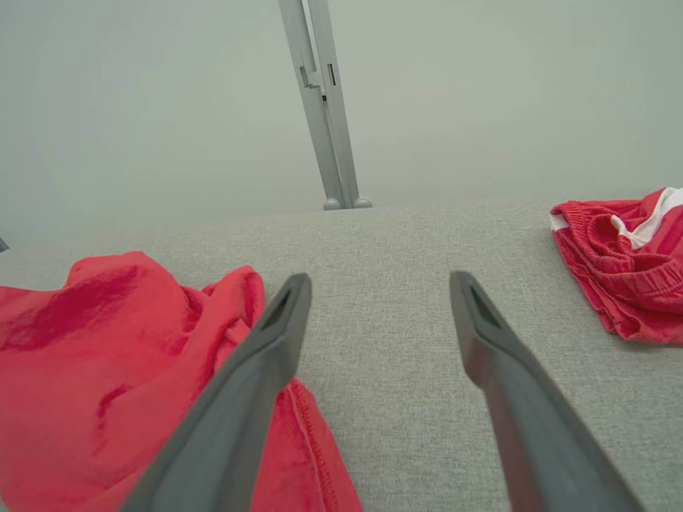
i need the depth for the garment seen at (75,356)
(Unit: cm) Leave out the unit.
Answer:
27.2
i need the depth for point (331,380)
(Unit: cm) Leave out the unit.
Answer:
24.3
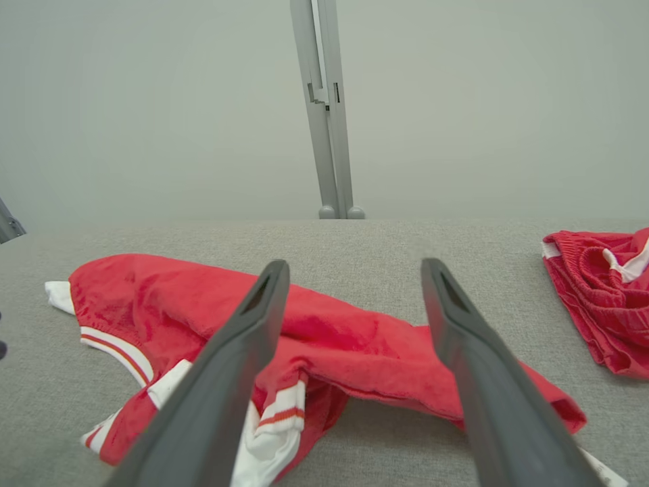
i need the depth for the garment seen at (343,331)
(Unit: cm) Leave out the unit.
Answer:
20.3
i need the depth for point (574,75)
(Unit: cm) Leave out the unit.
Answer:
53.3
